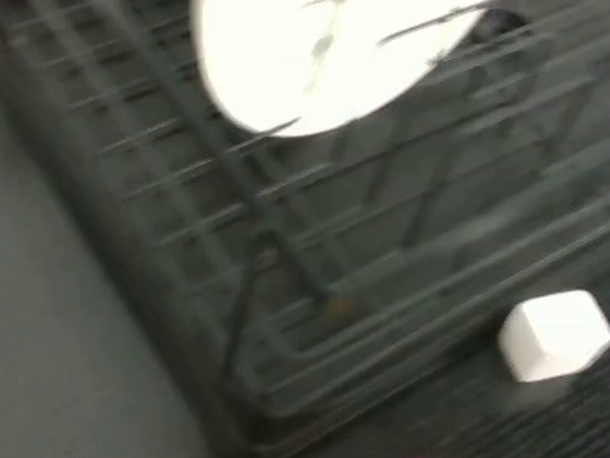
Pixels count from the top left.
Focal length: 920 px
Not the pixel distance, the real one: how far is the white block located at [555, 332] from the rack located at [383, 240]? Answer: 0.10 m
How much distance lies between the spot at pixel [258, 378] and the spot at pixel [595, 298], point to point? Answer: 0.19 m
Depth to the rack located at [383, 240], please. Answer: 0.48 m
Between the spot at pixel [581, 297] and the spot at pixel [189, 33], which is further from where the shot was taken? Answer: the spot at pixel [189, 33]
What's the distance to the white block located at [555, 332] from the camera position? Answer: 0.43 m
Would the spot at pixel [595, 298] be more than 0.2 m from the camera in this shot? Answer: yes
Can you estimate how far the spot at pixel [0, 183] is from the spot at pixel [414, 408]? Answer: 0.23 m
